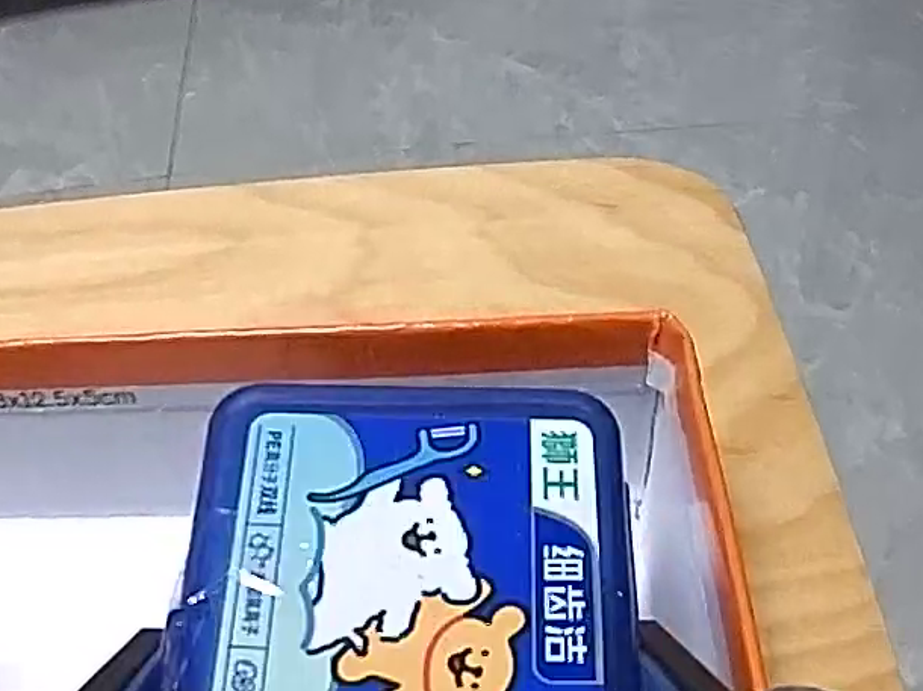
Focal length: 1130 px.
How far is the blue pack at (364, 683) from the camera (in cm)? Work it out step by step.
True span ≈ 4.9 cm
Edges: (167, 683), (637, 683)
Span in pixels = 637 - 167 = 470 px
Depth = focal length * true span / span in pixels = 1130 * 4.9 / 470 = 11.8 cm
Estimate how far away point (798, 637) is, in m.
0.18
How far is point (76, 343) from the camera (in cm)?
18.8
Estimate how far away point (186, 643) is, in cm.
11.7
